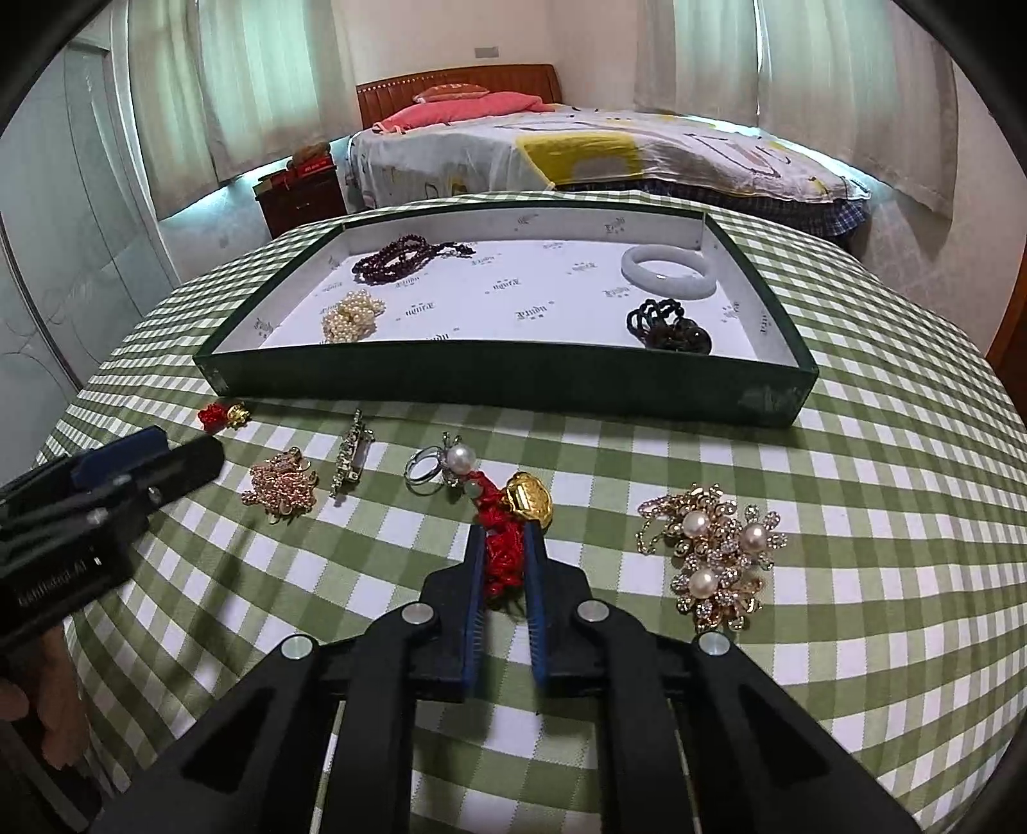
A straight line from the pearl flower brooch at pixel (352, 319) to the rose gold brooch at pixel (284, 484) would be 11cm long.
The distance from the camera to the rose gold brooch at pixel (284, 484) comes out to 15cm.
